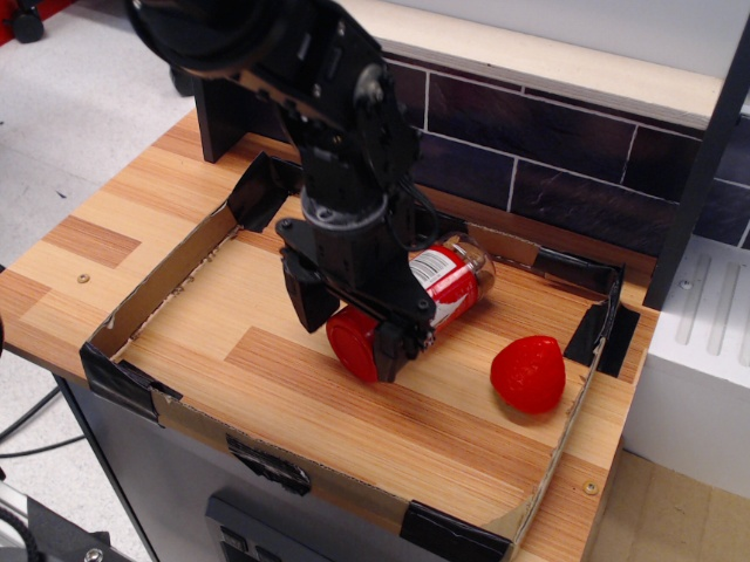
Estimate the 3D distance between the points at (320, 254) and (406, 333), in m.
0.06
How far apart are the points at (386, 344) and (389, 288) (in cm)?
2.9
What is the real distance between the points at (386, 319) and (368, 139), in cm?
11.0
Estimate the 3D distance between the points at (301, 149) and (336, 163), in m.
0.02
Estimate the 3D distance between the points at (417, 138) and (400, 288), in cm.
7.4
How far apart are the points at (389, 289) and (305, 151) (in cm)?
8.3
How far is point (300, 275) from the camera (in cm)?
37.9
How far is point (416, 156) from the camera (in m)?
0.32
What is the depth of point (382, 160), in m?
0.29
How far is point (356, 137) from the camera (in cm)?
29.9
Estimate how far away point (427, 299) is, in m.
0.34
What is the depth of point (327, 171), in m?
0.30
